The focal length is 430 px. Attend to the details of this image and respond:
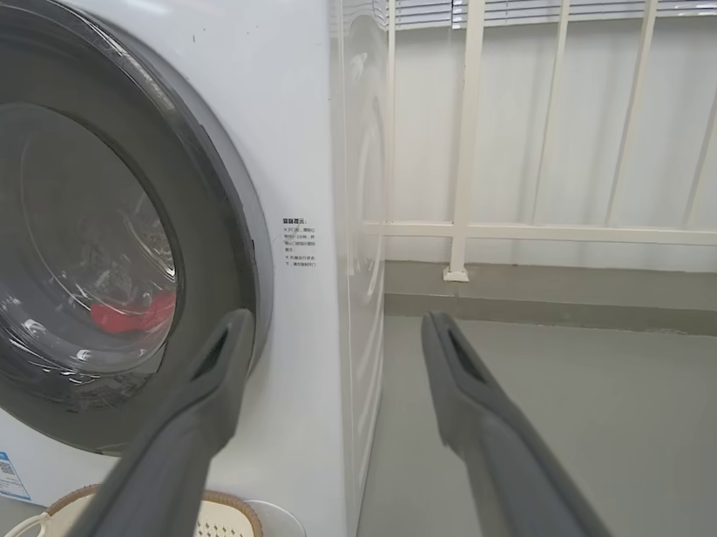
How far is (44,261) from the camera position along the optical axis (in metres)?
0.545

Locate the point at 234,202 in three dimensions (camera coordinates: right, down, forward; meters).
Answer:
(-0.102, -0.054, 0.345)

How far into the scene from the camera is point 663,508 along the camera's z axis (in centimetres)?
68.4

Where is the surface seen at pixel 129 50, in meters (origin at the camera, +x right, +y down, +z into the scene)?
(-0.174, -0.166, 0.314)

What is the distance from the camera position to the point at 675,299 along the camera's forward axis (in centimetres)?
122.4

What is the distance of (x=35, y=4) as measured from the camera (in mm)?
304

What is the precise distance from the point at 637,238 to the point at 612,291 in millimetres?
162

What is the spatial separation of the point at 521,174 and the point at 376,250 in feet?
2.809

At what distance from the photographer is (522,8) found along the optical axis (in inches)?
46.59

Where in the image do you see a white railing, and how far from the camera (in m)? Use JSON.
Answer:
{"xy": [636, 231], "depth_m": 1.258}

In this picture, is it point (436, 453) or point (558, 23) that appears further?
point (558, 23)

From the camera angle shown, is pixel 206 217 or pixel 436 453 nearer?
pixel 206 217

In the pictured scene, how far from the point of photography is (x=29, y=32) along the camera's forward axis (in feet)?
1.038

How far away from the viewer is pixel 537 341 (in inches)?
46.33

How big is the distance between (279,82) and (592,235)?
1.192 m

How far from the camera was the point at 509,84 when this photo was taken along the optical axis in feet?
4.251

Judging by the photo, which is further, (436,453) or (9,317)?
(436,453)

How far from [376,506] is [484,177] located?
3.420 feet
